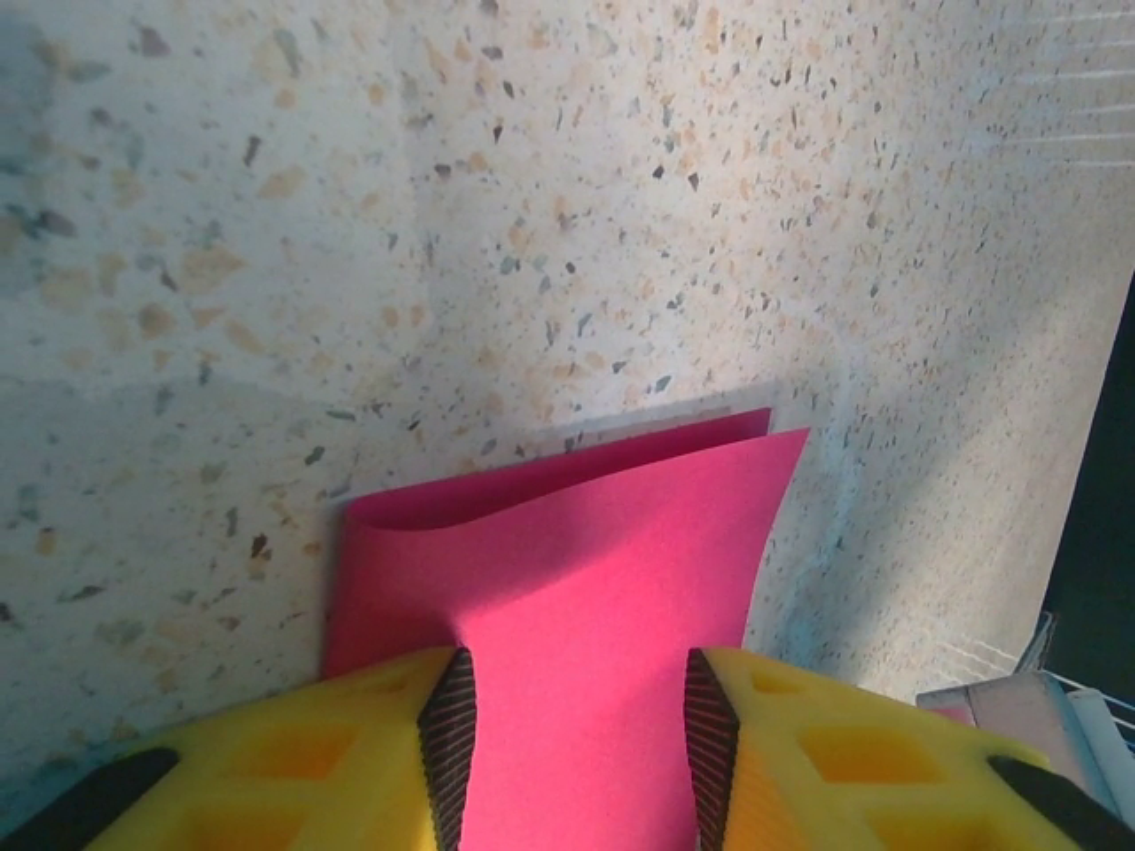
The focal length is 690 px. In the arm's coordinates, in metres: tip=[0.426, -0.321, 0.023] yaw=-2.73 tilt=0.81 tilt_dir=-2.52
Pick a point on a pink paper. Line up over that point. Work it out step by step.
Pink paper: at (577, 568)
Going straight down, the gripper lands at: (524, 643)
Error right in the image: about 0.009 m
Error up in the image: about 0.009 m
Image right, in the arm's axes = (cos(yaw), sin(yaw)) = (cos(-2.73), sin(-2.73)) = (-0.916, -0.400)
Image up, in the arm's axes = (-sin(yaw), cos(yaw)) = (0.400, -0.916)
Move = error right * image right + error up * image up = 0.009 * (-0.916, -0.400) + 0.009 * (0.400, -0.916) = (-0.005, -0.012) m
Target = tip + move = (0.426, -0.321) + (-0.005, -0.012) = (0.421, -0.333) m
Distance to move = sqrt((-0.005)^2 + (-0.012)^2) = 0.013 m
Lined up before the move (within 0.02 m)? 0.013 < 0.02, so yes
